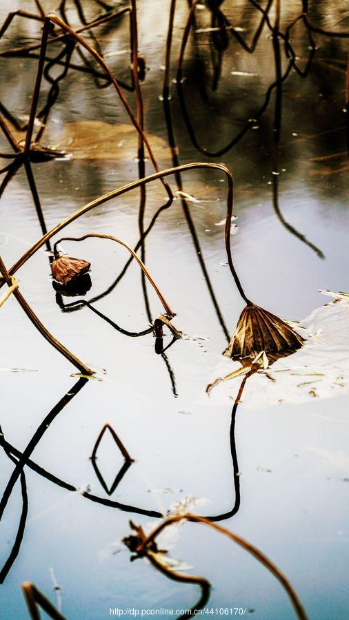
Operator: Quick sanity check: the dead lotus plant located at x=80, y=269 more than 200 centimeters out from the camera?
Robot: No
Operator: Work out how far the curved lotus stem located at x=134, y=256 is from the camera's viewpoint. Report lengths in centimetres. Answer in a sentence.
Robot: The curved lotus stem located at x=134, y=256 sits 147 centimeters from the camera.
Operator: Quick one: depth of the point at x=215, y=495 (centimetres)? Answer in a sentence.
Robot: Relative to the camera, the point at x=215, y=495 sits at a depth of 124 centimeters.
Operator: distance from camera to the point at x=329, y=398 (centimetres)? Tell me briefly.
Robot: The scene depth at the point at x=329, y=398 is 135 centimeters.
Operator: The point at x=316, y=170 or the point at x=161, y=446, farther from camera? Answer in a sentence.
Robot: Of the two, the point at x=316, y=170 and the point at x=161, y=446, the farther is the point at x=316, y=170.
